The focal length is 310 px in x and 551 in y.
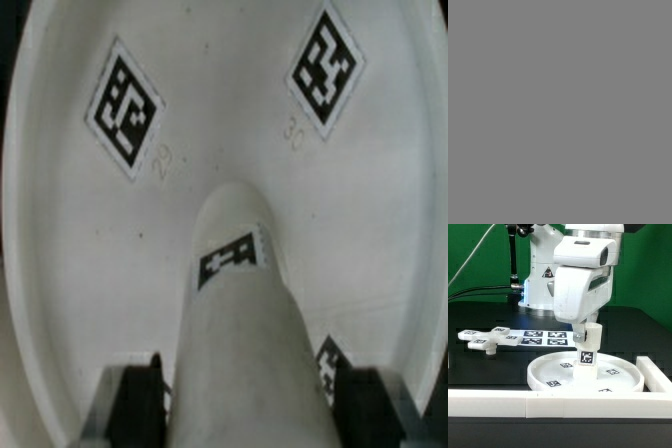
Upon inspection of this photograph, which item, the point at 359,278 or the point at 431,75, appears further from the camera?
the point at 359,278

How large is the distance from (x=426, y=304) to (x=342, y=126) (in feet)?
0.211

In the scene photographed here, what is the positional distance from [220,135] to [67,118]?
0.222 ft

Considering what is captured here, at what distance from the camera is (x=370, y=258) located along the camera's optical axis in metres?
0.153

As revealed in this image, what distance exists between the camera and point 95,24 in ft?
0.433

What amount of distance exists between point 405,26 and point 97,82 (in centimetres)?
13.1

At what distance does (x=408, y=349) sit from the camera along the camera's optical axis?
15.8 centimetres

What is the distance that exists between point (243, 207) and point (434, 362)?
3.94 inches

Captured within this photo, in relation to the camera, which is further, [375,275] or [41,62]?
[375,275]

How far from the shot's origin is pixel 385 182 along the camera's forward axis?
146 millimetres

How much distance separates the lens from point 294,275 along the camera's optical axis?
0.154 m

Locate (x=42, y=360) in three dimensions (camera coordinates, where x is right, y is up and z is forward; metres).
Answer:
(-0.087, -0.037, 0.150)

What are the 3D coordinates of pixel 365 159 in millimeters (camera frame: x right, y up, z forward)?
(63, 16, 144)

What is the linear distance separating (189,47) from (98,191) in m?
0.055

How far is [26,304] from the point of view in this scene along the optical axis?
5.62 inches

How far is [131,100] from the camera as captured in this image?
138 mm

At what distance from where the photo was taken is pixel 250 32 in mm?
134

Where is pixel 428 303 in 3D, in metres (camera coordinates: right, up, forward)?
(0.096, -0.022, 0.150)

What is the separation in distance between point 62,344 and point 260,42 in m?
0.125

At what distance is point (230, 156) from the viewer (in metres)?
0.143
